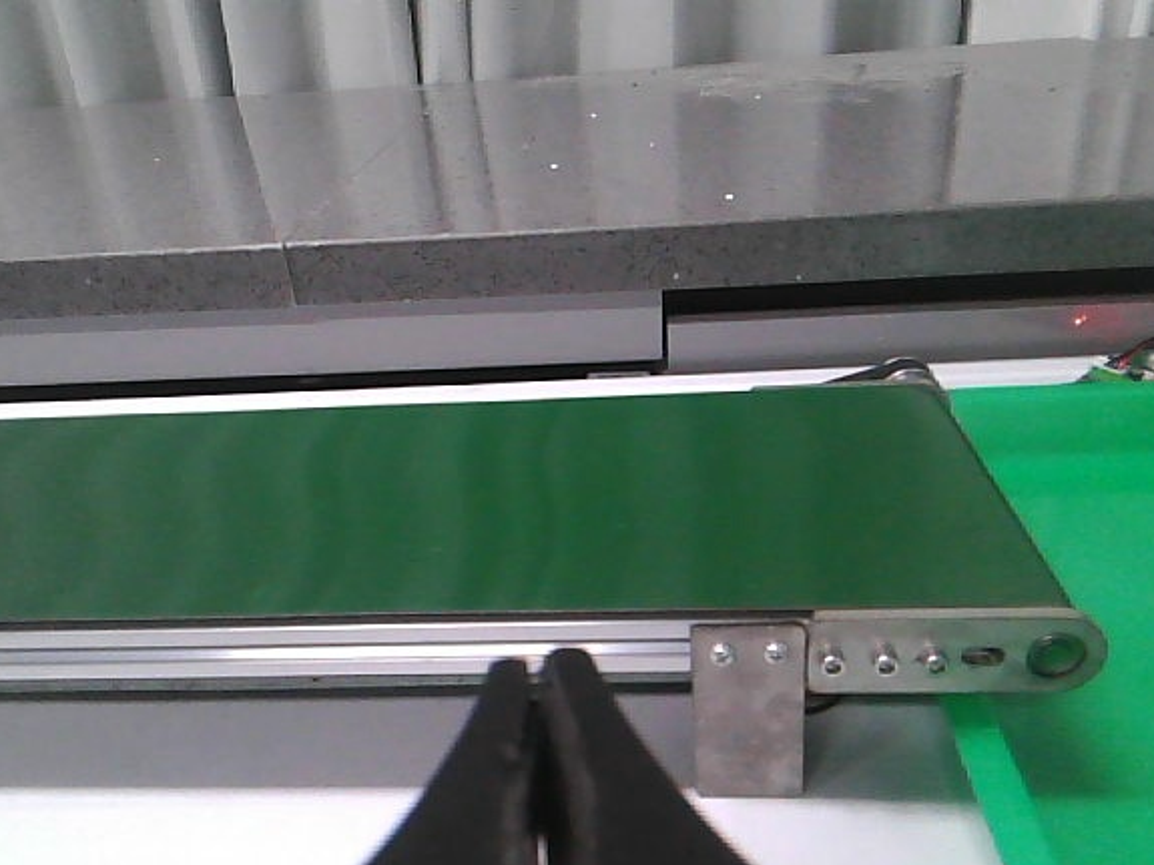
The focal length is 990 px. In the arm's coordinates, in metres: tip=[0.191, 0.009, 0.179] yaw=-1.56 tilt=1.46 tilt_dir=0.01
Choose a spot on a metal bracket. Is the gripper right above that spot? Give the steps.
Metal bracket: at (749, 667)
Where the gripper would land: below the image
Gap right in the image ≈ 0.055 m
Gap up in the image ≈ 0.149 m
Image right, in the arm's axes = (cos(yaw), sin(yaw)) = (cos(-1.56), sin(-1.56)) = (0.011, -1.000)
Image up, in the arm's axes = (-sin(yaw), cos(yaw)) = (1.000, 0.011)
Move = gap right × image right + gap up × image up = 0.055 × (0.011, -1.000) + 0.149 × (1.000, 0.011) = (0.150, -0.053) m
Target = tip + move = (0.191, 0.009) + (0.150, -0.053) = (0.341, -0.044) m
Length of the move = √(0.150² + (-0.053)²) = 0.159 m
Lined up (within 0.02 m)? 0.159 ≥ 0.02, so no
